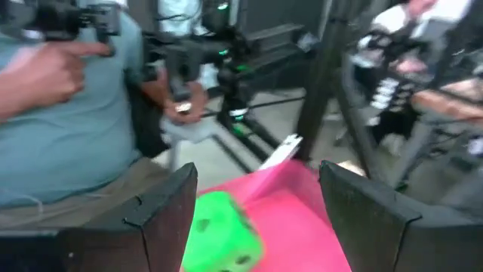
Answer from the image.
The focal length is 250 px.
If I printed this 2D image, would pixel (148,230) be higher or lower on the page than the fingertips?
lower
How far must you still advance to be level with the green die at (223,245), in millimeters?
105 millimeters
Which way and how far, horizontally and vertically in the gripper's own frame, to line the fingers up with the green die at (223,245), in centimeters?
left 2.8 centimeters, down 14.2 centimeters
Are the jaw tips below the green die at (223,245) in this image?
no
